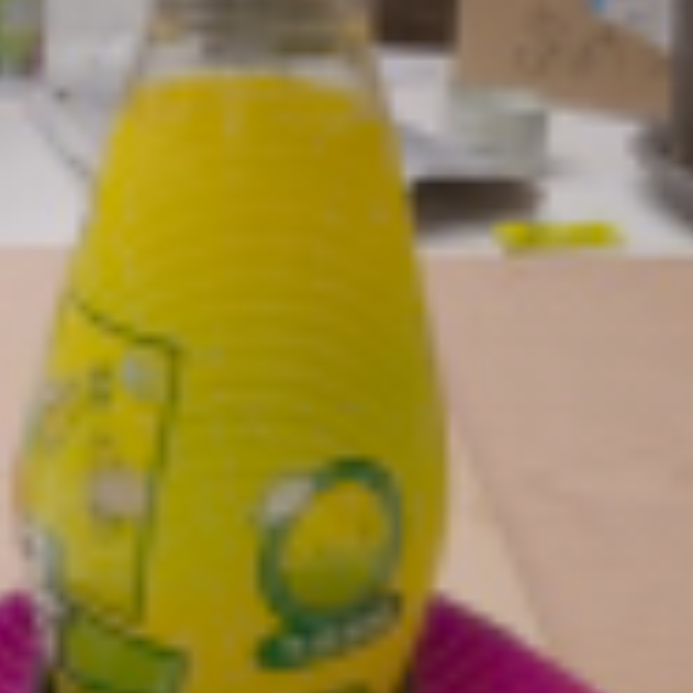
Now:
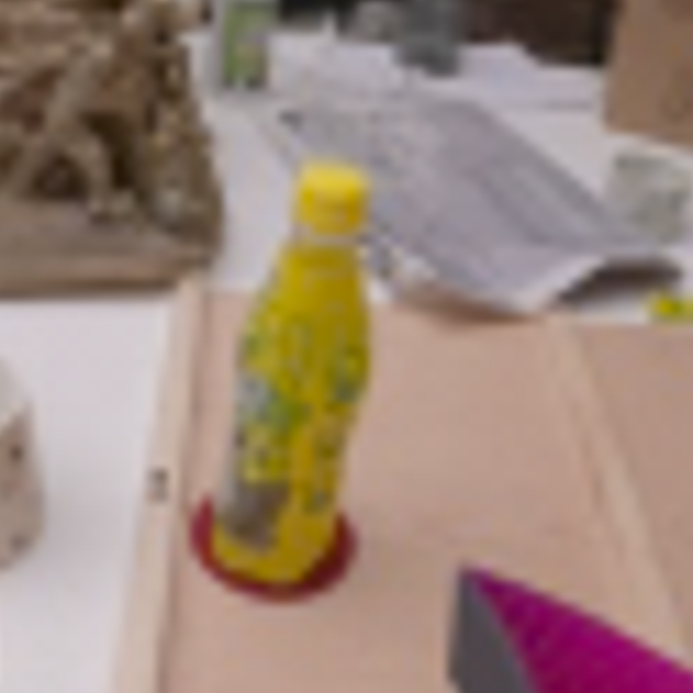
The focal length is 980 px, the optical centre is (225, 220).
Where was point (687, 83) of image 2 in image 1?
[547, 26]
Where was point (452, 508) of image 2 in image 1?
hidden
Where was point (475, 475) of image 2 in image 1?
hidden
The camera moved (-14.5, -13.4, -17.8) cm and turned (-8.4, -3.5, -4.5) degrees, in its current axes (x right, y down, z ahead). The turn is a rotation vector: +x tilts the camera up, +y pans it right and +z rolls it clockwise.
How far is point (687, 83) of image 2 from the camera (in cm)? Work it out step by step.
Match in image 1: (547, 26)
Lens distortion: too large to triangulate
Depth by eye: about 104.1 cm
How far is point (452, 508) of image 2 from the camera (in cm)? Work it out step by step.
Match in image 1: hidden, so can't triangulate
Depth by eye: about 55.3 cm
